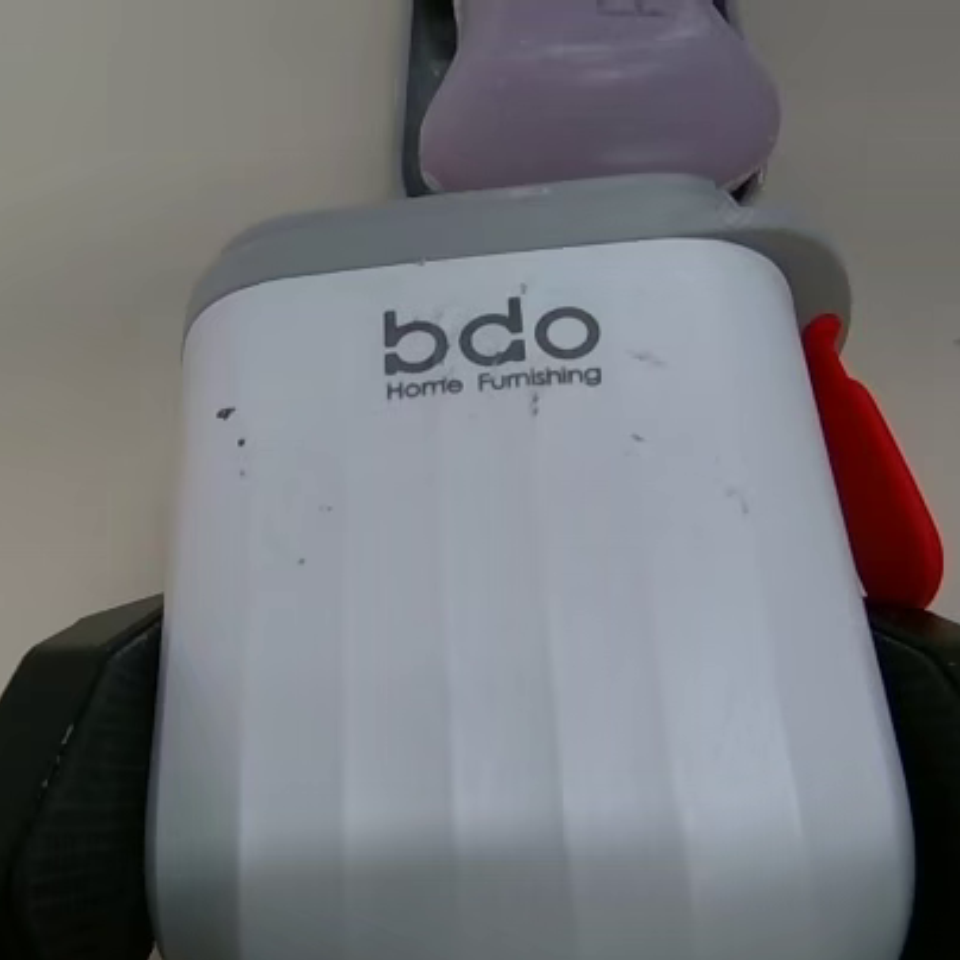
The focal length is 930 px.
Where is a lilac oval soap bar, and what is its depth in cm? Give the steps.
Position in the image: (561, 89)
Edges: (438, 95), (775, 95)
Apparent size = 775 − 438 = 337 px
Real size ≈ 4.2 cm
Distance = focal length × real size ÷ apparent size = 930 × 4.2 ÷ 337 = 11.6 cm
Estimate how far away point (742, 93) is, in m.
0.11
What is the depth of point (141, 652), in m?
0.08
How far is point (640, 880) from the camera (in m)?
0.06
